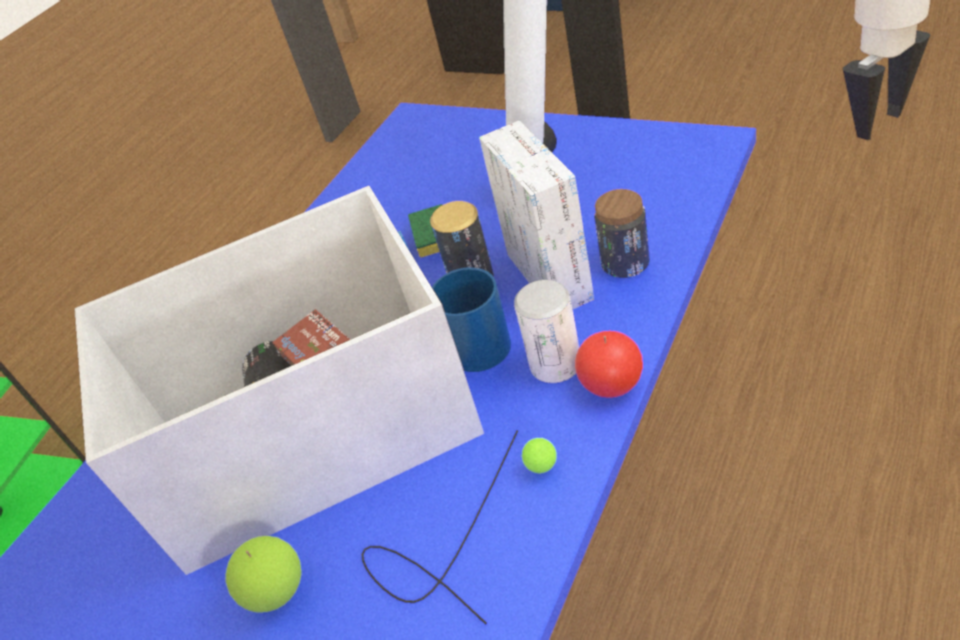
- Which is nearest the camera out of the jar at 622,233 and the ball at 539,455?
= ball
- Need the closer of the can at 460,237 and the spot at pixel 568,606 to the camera.
= can at 460,237
- How much more distant from the viewpoint is the spot at pixel 262,219 than the spot at pixel 562,201 (metres)? Just the number.
= 2.09
- Give me the depth of the spot at pixel 46,106. [metres] Just the number.
= 4.23
- is the spot at pixel 299,335 further away than 2.3 metres from cam
Return a boolean.
= false
- depth of the spot at pixel 50,462
[metres] Just the number.
= 2.43
- How far is the spot at pixel 37,269 from where the picture was taken (metres)? Just the number.
= 3.19
